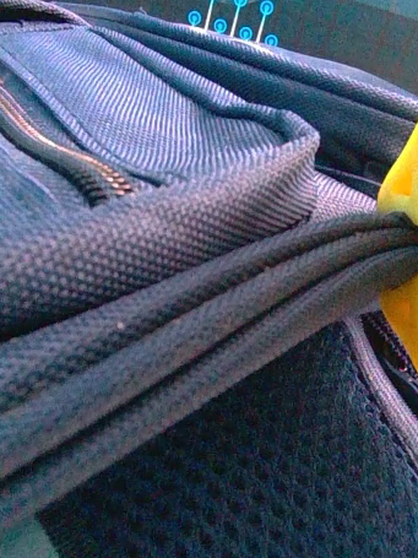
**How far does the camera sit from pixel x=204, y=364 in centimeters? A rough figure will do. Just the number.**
6

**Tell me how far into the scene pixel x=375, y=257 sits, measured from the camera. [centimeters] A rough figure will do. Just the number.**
7

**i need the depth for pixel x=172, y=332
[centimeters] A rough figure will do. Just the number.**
6

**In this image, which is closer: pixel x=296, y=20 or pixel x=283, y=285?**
pixel x=283, y=285

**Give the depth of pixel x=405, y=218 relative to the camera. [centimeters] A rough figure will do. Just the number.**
8

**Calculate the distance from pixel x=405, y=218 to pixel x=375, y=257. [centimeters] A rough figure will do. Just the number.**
1

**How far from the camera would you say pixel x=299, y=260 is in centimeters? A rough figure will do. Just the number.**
7

